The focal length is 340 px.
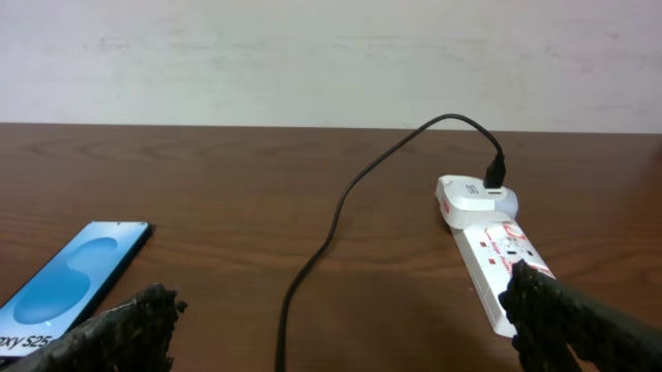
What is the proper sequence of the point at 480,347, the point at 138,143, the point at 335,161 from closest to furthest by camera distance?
the point at 480,347 < the point at 335,161 < the point at 138,143

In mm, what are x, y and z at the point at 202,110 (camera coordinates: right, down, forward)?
(-230, -137, 614)

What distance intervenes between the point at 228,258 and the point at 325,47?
0.38 m

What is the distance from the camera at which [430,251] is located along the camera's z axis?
34.9 centimetres

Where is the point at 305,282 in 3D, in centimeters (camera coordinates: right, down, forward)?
(-2.1, 9.1, 31.2)

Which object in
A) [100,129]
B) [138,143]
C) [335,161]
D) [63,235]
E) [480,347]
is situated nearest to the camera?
[480,347]

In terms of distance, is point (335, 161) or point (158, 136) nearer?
point (335, 161)

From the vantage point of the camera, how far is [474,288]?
308mm

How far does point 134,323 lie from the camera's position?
7.7 cm

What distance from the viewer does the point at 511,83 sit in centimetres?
56.3

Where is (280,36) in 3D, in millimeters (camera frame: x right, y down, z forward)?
(-76, -239, 539)

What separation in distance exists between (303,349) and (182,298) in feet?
0.39

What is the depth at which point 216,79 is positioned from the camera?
0.58m

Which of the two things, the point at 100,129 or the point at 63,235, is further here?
the point at 100,129

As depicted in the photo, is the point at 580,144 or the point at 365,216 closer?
the point at 365,216

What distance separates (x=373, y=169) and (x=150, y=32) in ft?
1.41

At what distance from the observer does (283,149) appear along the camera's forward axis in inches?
21.33

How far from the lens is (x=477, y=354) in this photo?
25.4 centimetres

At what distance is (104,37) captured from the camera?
55.6cm

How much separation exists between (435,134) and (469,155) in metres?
0.08

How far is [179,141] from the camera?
564 mm

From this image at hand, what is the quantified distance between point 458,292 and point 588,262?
0.15 m

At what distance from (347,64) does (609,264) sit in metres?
0.44
